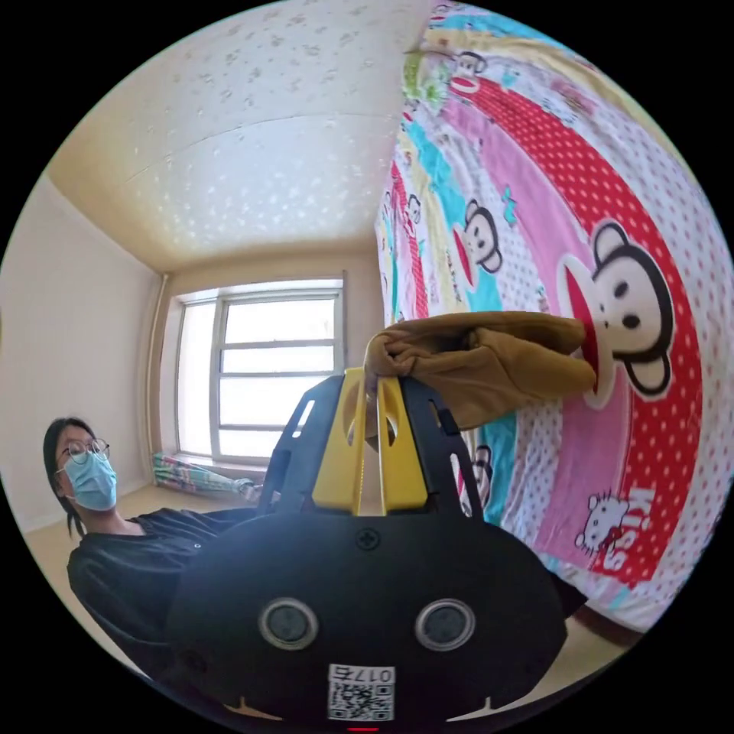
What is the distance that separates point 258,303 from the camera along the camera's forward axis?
6.030 feet

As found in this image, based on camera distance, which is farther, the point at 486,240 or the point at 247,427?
the point at 247,427

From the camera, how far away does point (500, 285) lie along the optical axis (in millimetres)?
326

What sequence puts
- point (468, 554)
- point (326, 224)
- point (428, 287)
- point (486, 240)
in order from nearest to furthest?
point (468, 554) → point (486, 240) → point (428, 287) → point (326, 224)

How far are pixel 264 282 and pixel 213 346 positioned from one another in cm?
78.1

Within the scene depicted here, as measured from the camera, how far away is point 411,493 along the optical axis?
0.060m

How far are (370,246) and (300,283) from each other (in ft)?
2.263

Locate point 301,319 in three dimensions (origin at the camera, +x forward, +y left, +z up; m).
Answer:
(1.870, 0.600, 0.503)

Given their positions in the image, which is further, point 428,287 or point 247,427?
point 247,427

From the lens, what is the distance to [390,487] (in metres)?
0.062

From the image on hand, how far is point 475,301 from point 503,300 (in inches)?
3.41

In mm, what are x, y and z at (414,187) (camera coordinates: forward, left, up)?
(620, -181, 712)

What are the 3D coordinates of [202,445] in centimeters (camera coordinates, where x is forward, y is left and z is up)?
(167.8, 163.6, -70.8)

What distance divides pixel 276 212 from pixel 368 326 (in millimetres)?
1133

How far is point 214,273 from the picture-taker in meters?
1.589

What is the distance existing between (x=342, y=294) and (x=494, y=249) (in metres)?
1.542

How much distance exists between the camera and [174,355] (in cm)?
166.5

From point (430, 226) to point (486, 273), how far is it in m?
0.323

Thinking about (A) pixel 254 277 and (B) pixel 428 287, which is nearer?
(B) pixel 428 287

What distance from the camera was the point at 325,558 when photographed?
40mm

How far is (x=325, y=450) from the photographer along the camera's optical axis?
0.073 m

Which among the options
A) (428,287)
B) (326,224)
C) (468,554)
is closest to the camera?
(468,554)

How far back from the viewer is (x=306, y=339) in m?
1.848
